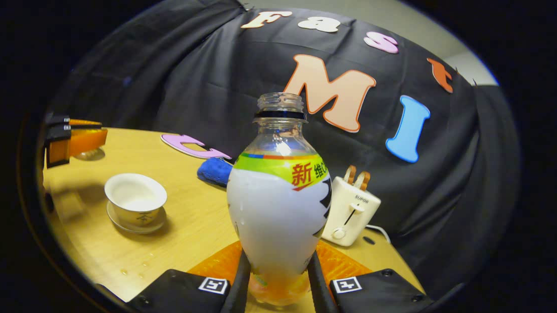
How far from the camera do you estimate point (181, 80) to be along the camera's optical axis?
0.852m

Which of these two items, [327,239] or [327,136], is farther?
[327,136]

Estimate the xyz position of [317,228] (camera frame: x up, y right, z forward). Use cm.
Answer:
(-4.6, 2.2, 8.2)

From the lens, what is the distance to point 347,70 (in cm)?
61.7

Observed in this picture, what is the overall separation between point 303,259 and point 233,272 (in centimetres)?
4.7

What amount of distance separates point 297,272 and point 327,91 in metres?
0.732

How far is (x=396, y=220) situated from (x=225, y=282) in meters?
0.771

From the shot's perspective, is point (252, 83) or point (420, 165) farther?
point (252, 83)

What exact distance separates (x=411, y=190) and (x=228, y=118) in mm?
939

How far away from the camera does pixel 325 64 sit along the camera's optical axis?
635 millimetres

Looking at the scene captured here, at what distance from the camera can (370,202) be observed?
337mm

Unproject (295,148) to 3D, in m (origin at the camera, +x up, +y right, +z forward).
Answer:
(0.005, 0.009, 0.087)

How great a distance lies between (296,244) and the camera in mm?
78

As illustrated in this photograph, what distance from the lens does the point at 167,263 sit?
120 millimetres

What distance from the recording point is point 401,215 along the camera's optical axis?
52.3 cm

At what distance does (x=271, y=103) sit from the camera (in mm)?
91

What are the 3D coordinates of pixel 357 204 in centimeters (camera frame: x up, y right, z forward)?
(-13.0, 19.4, 34.8)

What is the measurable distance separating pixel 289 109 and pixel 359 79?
741mm

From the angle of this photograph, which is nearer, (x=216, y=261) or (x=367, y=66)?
(x=216, y=261)

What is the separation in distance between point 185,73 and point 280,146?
119.4 centimetres

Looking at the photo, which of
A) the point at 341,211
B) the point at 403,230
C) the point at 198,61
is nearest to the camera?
the point at 341,211

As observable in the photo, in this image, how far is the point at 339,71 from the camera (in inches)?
24.70

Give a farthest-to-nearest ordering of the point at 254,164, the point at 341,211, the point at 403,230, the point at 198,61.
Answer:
the point at 198,61 > the point at 403,230 > the point at 341,211 > the point at 254,164
